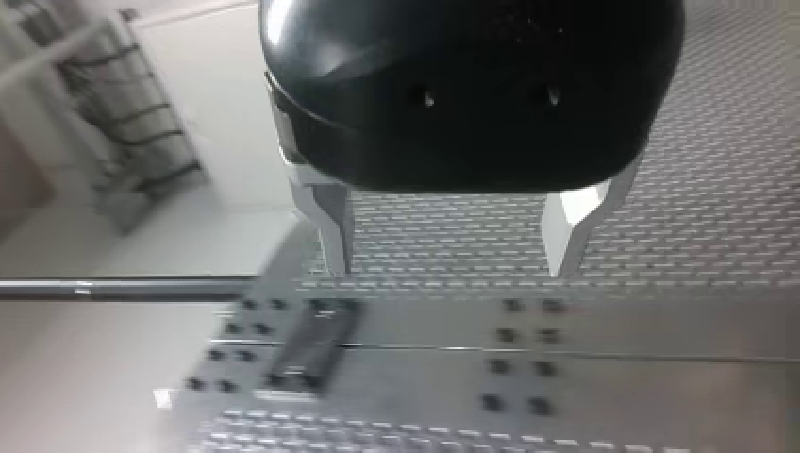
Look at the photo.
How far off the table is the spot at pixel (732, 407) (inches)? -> Measured up from the table, the spot at pixel (732, 407) is at 0.0 inches.
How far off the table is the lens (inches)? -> The lens's height over the table is 12.5 inches.
